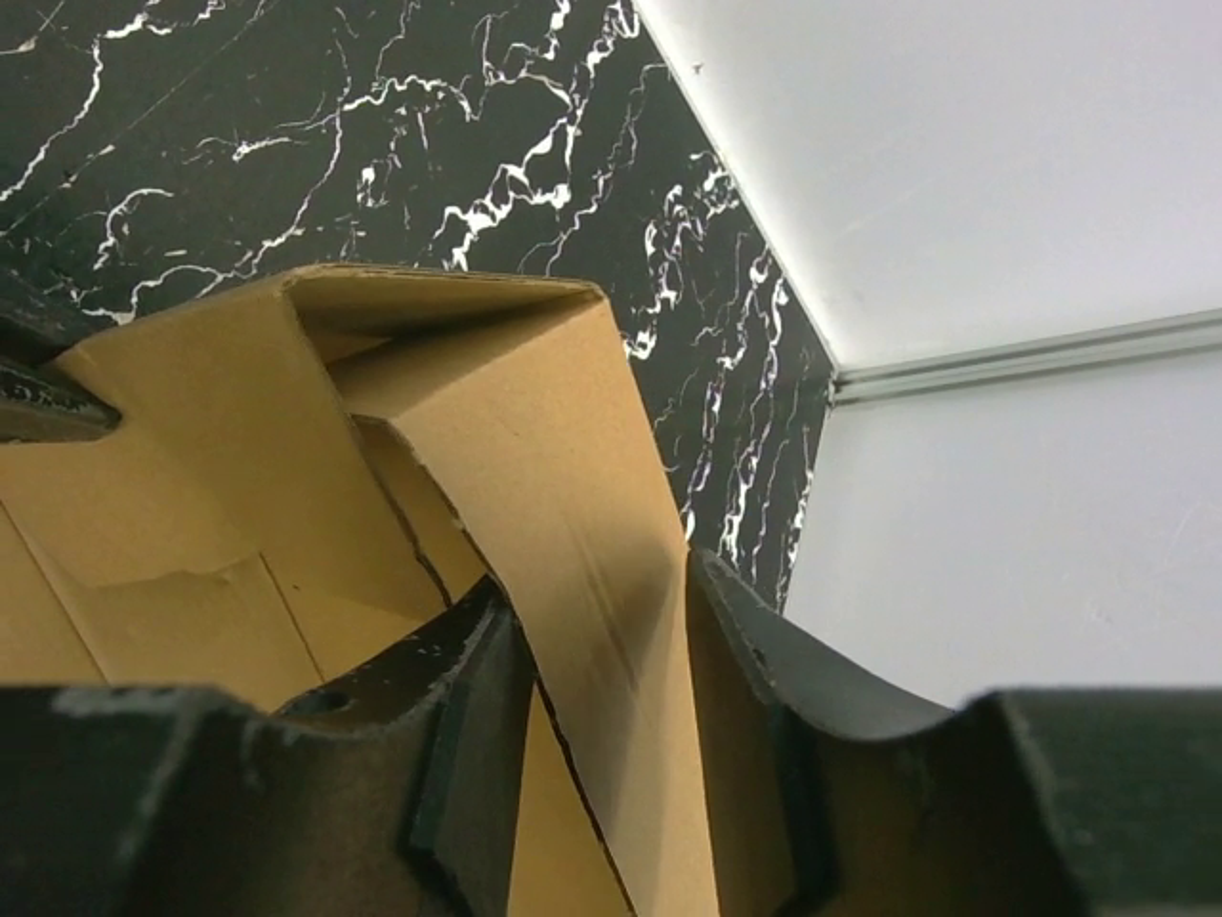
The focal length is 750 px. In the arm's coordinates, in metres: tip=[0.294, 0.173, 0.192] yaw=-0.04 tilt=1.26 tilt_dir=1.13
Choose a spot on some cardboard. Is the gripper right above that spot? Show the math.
Cardboard: pixel (180, 524)
Going straight down, the gripper lands at: (609, 564)
Gap right in the picture ≈ -0.048 m
Gap up in the picture ≈ 0.011 m
Picture right, in the arm's axes = (cos(yaw), sin(yaw)) = (cos(-0.04), sin(-0.04)) = (0.999, -0.040)
Picture up, in the arm's axes = (-sin(yaw), cos(yaw)) = (0.040, 0.999)
Move = gap right × picture right + gap up × picture up = -0.048 × (0.999, -0.040) + 0.011 × (0.040, 0.999) = (-0.048, 0.013) m
New position = tip + move = (0.294, 0.173) + (-0.048, 0.013) = (0.246, 0.186) m
Distance to move = √((-0.048)² + 0.013²) = 0.050 m
Lined up (within 0.02 m)? 0.050 ≥ 0.02, so no
